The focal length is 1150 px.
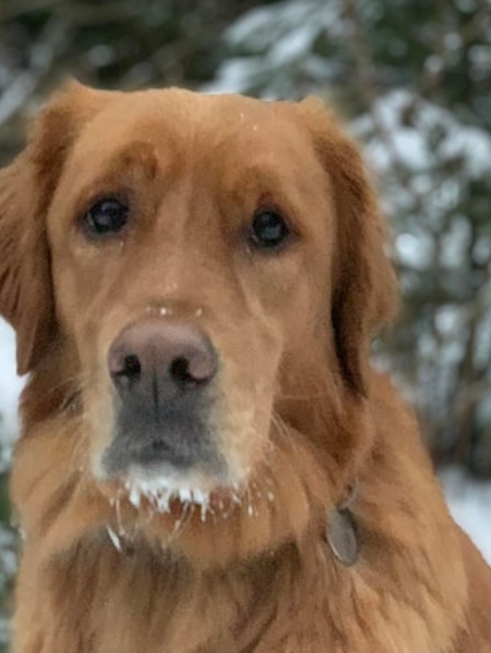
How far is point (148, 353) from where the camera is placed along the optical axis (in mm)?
1655

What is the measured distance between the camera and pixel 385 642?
1935mm

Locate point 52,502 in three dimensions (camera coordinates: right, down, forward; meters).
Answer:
(-0.35, 0.32, 2.10)

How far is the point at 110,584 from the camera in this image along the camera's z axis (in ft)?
6.75

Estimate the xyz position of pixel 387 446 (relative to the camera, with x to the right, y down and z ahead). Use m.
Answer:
(0.26, 0.22, 2.11)

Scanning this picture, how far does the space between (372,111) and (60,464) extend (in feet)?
9.36

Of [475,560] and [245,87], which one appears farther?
[245,87]

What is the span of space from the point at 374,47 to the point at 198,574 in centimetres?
374

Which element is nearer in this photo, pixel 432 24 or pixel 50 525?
pixel 50 525

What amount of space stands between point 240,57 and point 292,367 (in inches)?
153

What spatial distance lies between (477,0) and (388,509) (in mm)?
3371

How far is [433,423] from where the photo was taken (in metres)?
5.29

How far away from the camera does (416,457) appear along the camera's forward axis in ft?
7.07

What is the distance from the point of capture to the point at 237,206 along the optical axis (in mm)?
1923

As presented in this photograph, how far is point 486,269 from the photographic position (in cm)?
506

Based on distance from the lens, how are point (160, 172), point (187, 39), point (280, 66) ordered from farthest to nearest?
point (187, 39), point (280, 66), point (160, 172)

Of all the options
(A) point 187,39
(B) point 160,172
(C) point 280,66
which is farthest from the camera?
(A) point 187,39

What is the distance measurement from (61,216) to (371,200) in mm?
560

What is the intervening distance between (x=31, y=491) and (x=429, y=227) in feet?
10.0

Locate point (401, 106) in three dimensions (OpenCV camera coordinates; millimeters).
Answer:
(662, -933, 4916)

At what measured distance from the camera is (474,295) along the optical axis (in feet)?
17.1

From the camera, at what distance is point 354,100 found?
16.8 ft

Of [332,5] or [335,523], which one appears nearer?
[335,523]
